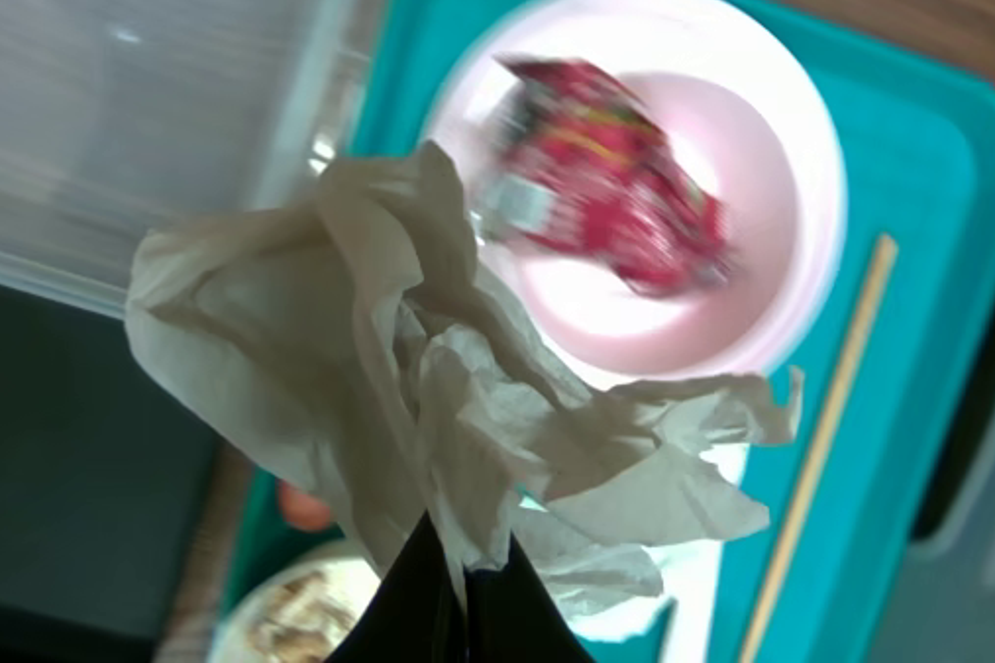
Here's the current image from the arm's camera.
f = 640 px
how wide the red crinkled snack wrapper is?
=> 6.0 cm.
